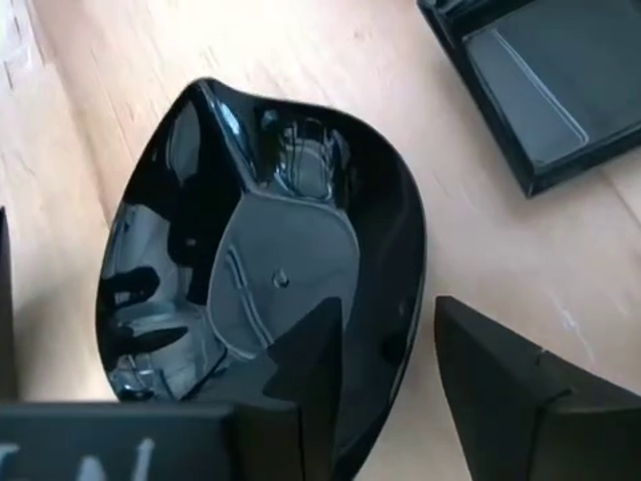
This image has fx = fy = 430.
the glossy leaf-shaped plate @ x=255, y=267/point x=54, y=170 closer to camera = the glossy leaf-shaped plate @ x=255, y=267
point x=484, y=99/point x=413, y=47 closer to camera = point x=484, y=99
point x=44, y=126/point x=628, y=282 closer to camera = point x=628, y=282
